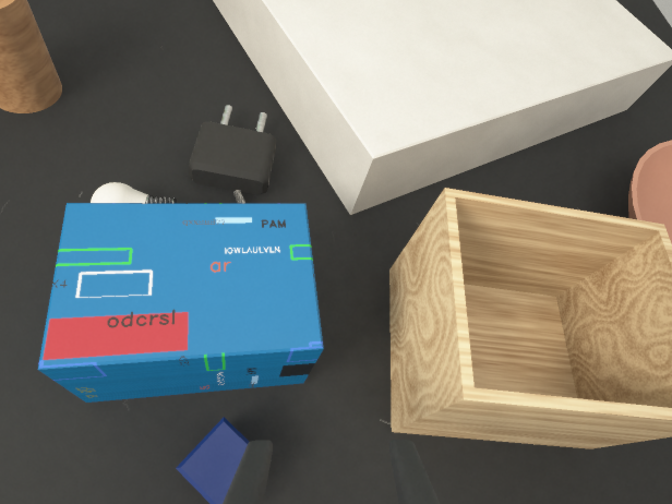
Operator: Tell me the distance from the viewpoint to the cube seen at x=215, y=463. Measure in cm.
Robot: 15.2 cm.
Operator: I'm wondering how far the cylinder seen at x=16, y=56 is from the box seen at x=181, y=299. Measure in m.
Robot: 0.154 m.
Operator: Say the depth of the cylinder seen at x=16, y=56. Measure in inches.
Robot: 8.1 in.
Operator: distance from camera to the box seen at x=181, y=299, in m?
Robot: 0.147 m.
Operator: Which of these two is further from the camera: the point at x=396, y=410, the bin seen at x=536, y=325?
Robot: The bin seen at x=536, y=325.
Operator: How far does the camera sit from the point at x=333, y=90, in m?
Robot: 0.215 m.
